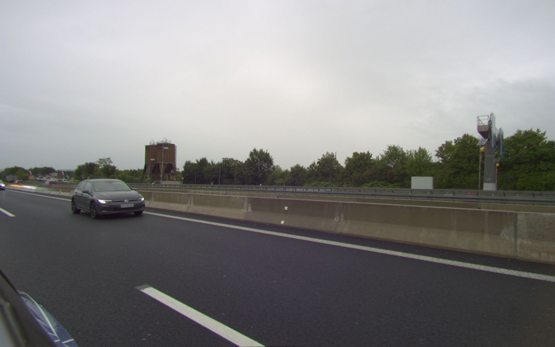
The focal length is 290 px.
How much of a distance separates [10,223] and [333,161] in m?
54.5

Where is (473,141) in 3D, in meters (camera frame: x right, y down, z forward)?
(38.87, -5.90, 56.00)

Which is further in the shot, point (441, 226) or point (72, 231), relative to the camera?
point (72, 231)

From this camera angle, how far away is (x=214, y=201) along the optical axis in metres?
11.0

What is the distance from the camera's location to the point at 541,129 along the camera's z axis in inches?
1921

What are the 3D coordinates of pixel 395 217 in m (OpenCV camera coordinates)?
(2.79, 0.98, 6.57)

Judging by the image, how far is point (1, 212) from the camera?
44.5ft

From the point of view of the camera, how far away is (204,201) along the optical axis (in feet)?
37.6

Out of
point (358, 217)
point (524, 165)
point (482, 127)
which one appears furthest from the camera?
point (524, 165)

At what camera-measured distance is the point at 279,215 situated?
8.71 metres

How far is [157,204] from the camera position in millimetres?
13884

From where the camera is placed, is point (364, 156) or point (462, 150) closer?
point (462, 150)

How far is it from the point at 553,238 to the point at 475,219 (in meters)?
1.10

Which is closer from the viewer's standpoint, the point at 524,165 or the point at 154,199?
the point at 154,199

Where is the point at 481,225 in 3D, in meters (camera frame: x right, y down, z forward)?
(3.97, 0.98, 5.50)

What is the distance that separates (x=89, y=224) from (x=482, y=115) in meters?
34.2

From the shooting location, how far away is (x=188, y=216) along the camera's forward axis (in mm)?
11481

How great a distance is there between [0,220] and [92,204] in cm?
327

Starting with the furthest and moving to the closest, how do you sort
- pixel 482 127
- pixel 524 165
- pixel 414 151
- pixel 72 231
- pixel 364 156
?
1. pixel 364 156
2. pixel 414 151
3. pixel 524 165
4. pixel 482 127
5. pixel 72 231

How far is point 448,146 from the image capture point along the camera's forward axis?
59.2 meters

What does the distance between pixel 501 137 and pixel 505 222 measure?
39255mm

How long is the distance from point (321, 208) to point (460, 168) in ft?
199

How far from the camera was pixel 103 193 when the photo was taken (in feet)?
38.8
